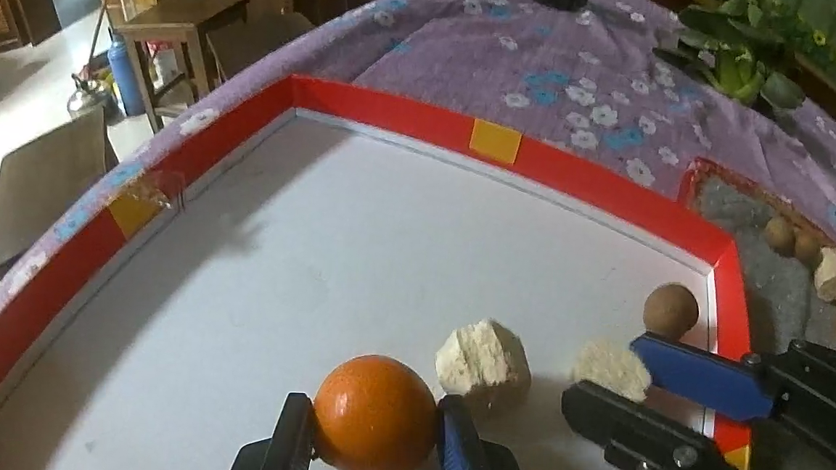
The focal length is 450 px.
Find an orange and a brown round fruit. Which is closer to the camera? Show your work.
Orange: pixel (372, 406), depth ~ 10.2 cm
Brown round fruit: pixel (670, 308), depth ~ 14.7 cm
Comparison: 10.2 < 14.7
Answer: orange
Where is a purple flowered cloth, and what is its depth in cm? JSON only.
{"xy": [461, 40], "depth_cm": 32.7}
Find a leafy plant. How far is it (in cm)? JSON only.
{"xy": [711, 40], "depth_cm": 28.4}
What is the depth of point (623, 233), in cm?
19.9
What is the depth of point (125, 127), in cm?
146.7
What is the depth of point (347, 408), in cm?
10.3
